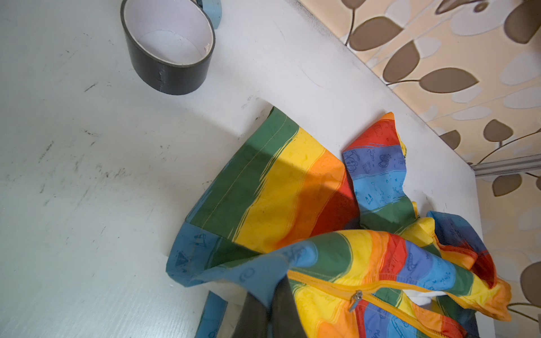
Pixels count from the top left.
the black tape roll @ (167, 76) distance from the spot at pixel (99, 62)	0.075m
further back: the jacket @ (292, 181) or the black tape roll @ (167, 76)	The jacket
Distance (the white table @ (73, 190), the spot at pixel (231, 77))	0.211m
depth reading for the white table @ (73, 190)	0.169m
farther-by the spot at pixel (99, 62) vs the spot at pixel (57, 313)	0.048m
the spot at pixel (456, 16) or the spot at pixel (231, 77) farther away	The spot at pixel (456, 16)
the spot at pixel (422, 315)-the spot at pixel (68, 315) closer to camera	The spot at pixel (68, 315)
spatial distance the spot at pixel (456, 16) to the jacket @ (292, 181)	0.440m
